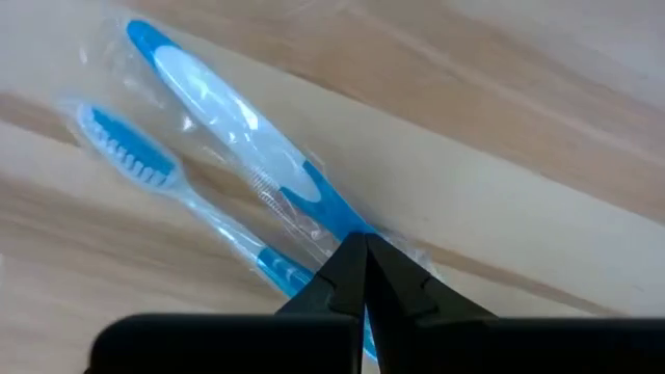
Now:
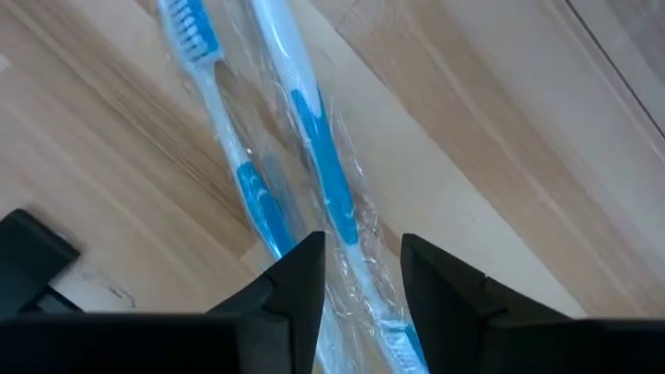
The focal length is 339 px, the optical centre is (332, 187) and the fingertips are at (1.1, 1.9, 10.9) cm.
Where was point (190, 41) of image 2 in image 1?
[143, 173]
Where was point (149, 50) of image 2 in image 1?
[113, 188]
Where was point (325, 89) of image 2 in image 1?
[305, 146]
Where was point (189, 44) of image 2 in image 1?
[145, 176]
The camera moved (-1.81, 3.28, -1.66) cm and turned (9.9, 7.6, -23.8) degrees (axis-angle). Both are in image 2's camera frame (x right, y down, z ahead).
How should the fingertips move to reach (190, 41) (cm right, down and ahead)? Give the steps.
In image 1: (143, 173)
Lens distortion: small
Corrected for the turn = (143, 173) rotated by (-9.9, -7.6, 23.8) degrees = (95, 141)
Disparity in y = 141 - 41 = 100 px
Pixels from centre = 141 - 187 = -46 px
Depth = (focal length · move down - pixels from centre · move ahead) / disparity = (339 · 3.28 - (-46) · (-1.66)) / 100 = (1111.92 - 76.36) / 100 = 1035.56 / 100 = 10.4 cm
Right of the camera = (x - centre x) · depth / focal length = (190 - 332) · 10.4 / 339 = -4.4 cm
Down from the camera = (y - centre y) · depth / focal length = (41 - 187) · 10.4 / 339 = -4.5 cm
Offset = (right, down, depth) - fingertips = (-4.4, -4.5, 10.4) - (1.1, 1.9, 10.9) = (-5.5, -6.4, -0.5) cm
Between the fingers? no
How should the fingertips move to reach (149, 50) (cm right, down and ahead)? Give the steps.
In image 1: (113, 188)
Lens distortion: small
Corrected for the turn = (113, 188) rotated by (-9.9, -7.6, 23.8) degrees = (55, 141)
Disparity in x = 55 - 149 = -94 px
Pixels from centre = 55 - 332 = -277 px
Depth = (focal length · move right - pixels from centre · move ahead) / disparity = (339 · (-1.81) - (-277) · (-1.66)) / (-94) = (-613.59 - 459.82) / (-94) = -1073.41 / (-94) = 11.4 cm
Right of the camera = (x - centre x) · depth / focal length = (149 - 332) · 11.4 / 339 = -6.2 cm
Down from the camera = (y - centre y) · depth / focal length = (50 - 187) · 11.4 / 339 = -4.6 cm
Offset = (right, down, depth) - fingertips = (-6.2, -4.6, 11.4) - (1.1, 1.9, 10.9) = (-7.3, -6.5, 0.5) cm
Between the fingers? no
